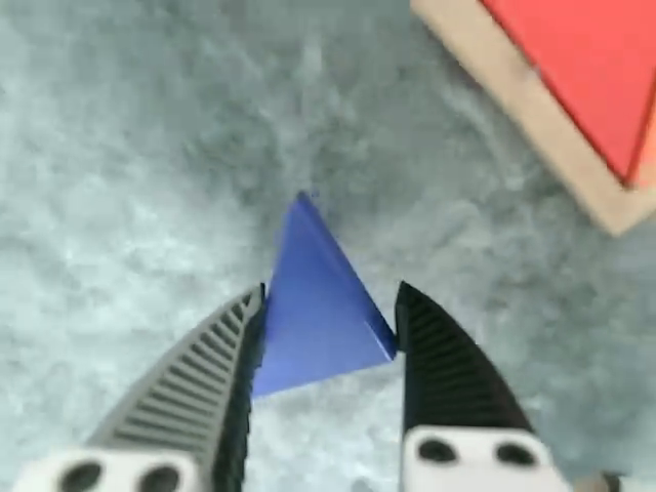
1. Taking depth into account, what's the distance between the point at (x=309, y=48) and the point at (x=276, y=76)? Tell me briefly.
1.0 centimetres or so.
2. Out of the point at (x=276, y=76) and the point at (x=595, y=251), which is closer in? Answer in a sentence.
I'd say the point at (x=276, y=76).
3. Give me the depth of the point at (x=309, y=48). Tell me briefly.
About 11.0 centimetres from the camera.
